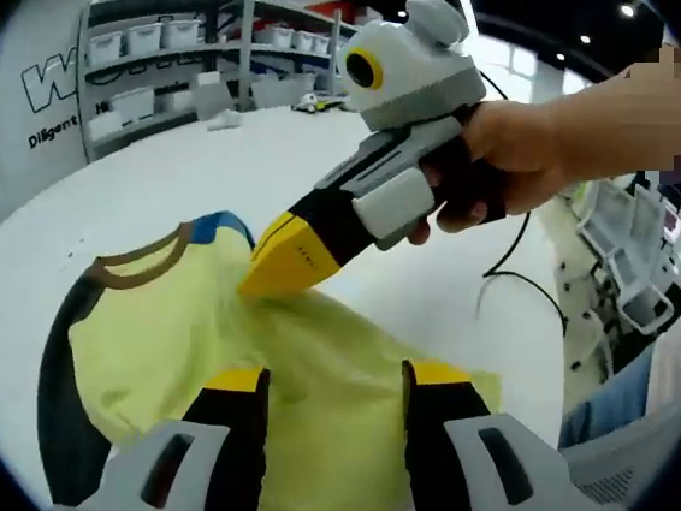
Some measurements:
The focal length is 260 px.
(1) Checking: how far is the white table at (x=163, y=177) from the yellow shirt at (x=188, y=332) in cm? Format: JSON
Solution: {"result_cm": 39.7}
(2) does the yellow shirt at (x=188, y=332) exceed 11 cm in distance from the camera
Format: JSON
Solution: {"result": true}
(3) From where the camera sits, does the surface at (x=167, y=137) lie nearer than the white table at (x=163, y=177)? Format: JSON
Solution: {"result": false}
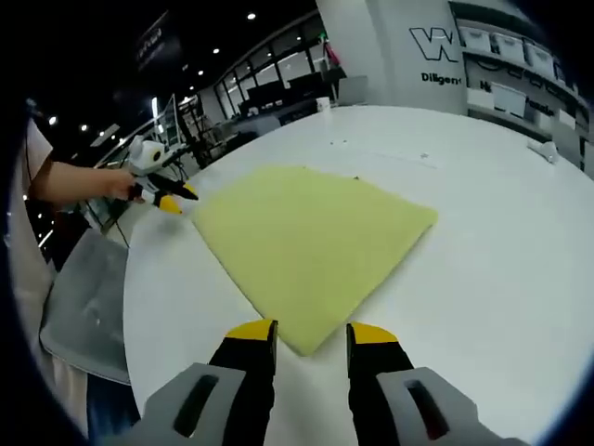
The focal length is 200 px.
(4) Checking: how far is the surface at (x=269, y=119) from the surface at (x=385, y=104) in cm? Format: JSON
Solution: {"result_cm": 143.0}
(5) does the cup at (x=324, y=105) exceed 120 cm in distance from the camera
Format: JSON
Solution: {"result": false}
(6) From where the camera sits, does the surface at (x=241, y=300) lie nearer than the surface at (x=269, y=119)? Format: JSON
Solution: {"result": true}
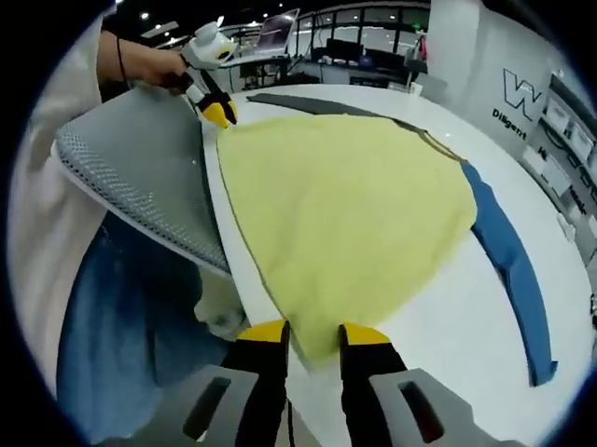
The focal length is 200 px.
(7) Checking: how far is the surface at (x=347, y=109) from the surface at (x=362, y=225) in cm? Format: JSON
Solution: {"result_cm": 37.0}
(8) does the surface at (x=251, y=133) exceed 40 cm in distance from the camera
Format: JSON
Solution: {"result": false}
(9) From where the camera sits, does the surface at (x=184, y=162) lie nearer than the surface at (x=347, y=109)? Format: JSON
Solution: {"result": true}
